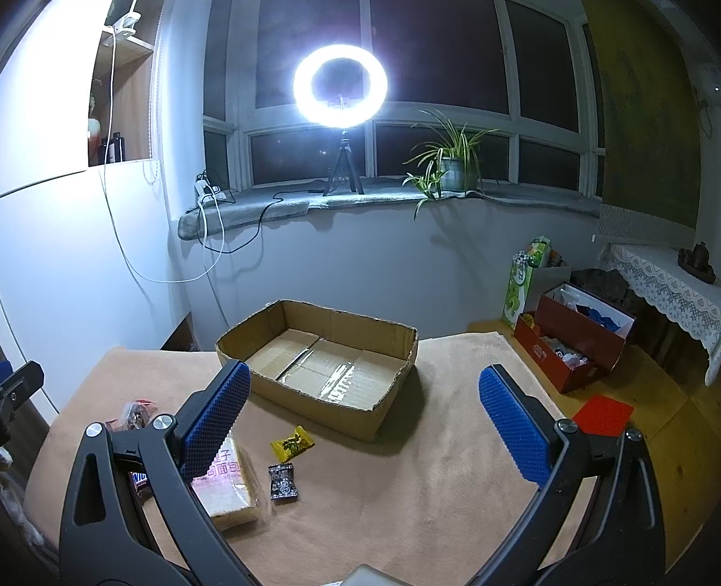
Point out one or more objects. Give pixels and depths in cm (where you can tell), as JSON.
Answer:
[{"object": "small black packet", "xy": [283, 482], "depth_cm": 23.7}, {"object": "potted plant", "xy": [451, 161], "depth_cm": 68.3}, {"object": "ring light", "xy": [341, 83]}, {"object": "cardboard box", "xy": [324, 407], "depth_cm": 28.3}, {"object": "yellow candy", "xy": [292, 444], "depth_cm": 28.4}]

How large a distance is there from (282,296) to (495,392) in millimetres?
811

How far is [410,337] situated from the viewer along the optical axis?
0.400 metres

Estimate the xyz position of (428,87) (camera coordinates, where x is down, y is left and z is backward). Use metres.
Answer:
(-1.146, -0.383, -1.225)

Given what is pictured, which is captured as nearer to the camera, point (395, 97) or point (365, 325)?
point (365, 325)

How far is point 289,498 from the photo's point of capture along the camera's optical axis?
22.6cm

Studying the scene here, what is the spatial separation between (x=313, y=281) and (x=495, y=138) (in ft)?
4.628

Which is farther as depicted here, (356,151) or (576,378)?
(356,151)

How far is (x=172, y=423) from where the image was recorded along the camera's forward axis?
6.3 centimetres

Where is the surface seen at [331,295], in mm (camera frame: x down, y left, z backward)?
(6, 90, -856)

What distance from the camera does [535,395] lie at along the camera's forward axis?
319mm

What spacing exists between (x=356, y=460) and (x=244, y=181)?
148.9cm

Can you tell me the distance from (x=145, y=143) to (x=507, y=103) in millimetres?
1856

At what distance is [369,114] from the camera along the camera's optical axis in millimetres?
690

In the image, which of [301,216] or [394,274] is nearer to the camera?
[301,216]

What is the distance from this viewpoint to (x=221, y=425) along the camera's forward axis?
0.261ft

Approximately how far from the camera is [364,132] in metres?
1.340

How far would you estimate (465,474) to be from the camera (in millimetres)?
242
